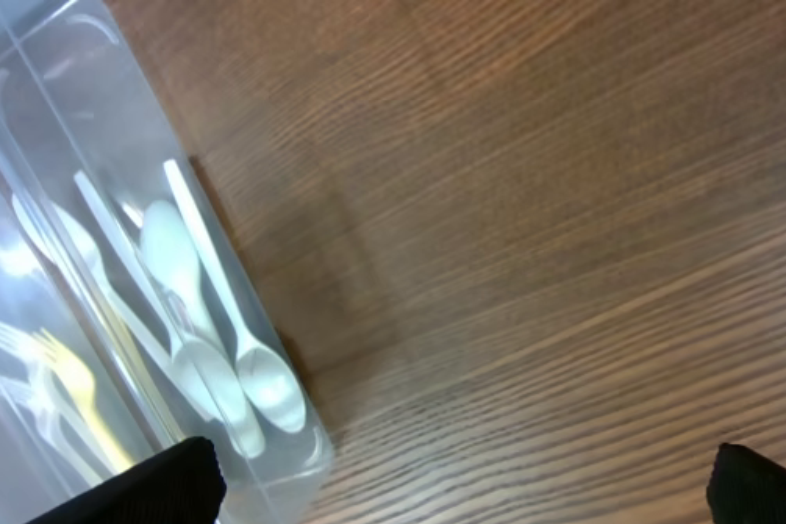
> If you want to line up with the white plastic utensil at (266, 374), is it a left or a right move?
left
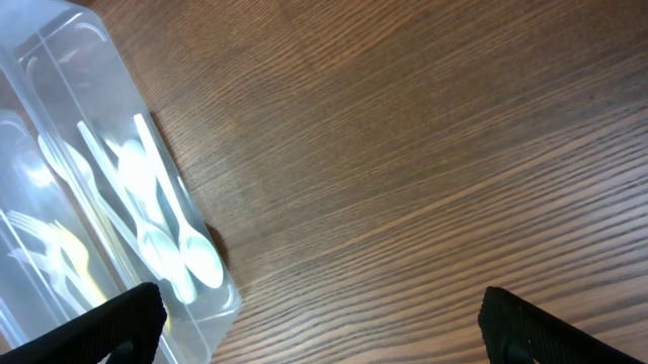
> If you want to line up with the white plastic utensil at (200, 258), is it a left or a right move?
left
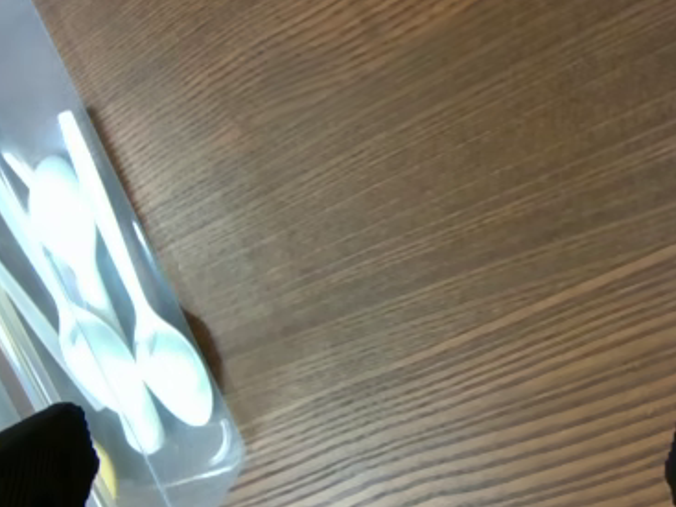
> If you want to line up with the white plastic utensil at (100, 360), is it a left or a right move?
left
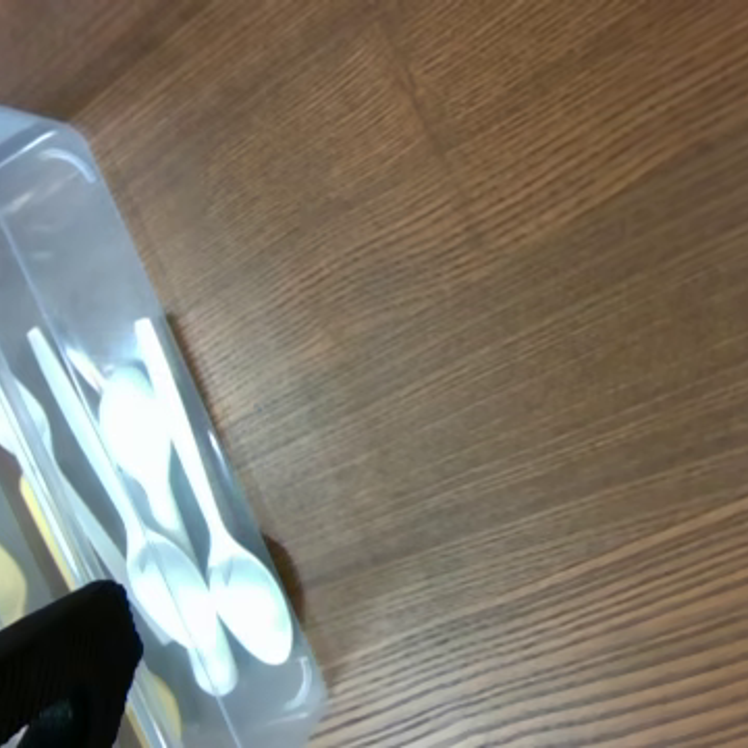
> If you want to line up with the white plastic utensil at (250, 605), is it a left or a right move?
left
